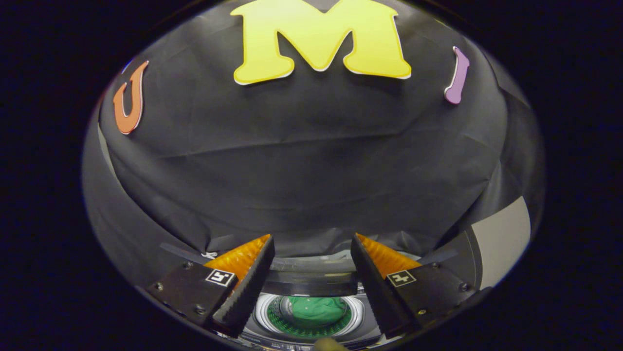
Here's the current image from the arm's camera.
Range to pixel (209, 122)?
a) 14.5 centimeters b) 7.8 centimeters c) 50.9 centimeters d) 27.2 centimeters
d
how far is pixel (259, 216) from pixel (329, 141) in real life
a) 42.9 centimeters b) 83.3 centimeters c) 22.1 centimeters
a
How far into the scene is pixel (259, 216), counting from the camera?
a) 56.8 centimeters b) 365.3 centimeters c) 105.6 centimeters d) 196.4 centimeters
a
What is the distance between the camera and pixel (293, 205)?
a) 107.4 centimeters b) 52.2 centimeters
b
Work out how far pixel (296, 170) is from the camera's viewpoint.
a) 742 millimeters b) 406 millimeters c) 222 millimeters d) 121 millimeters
b
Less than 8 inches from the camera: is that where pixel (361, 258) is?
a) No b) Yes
b
